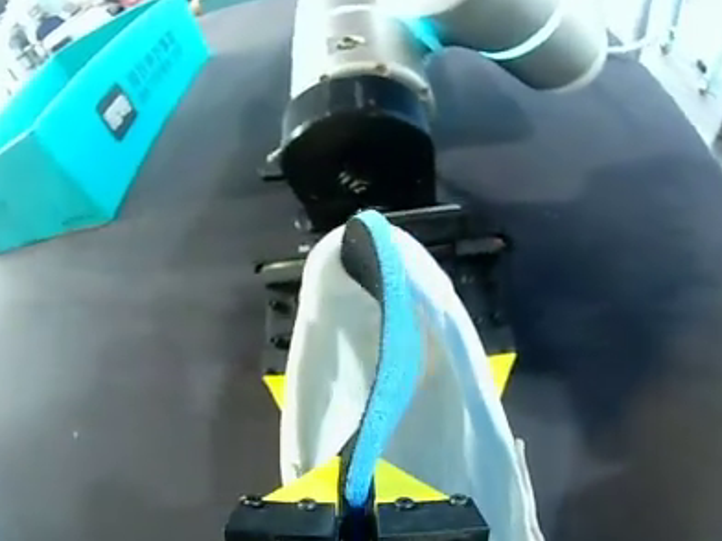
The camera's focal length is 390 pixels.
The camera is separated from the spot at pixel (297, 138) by 15.0 centimetres.
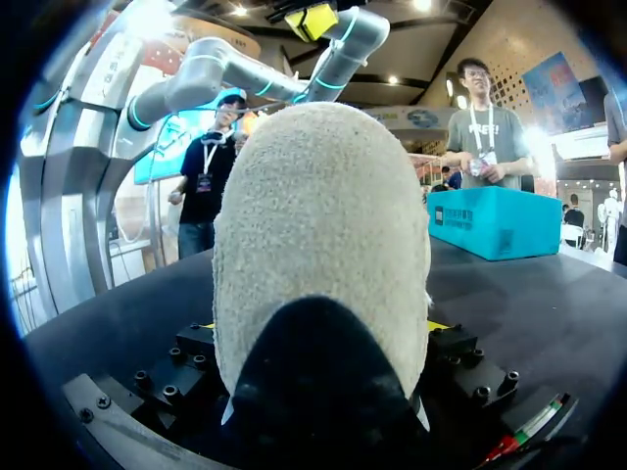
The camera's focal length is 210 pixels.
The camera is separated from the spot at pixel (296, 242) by 5.1 centimetres.
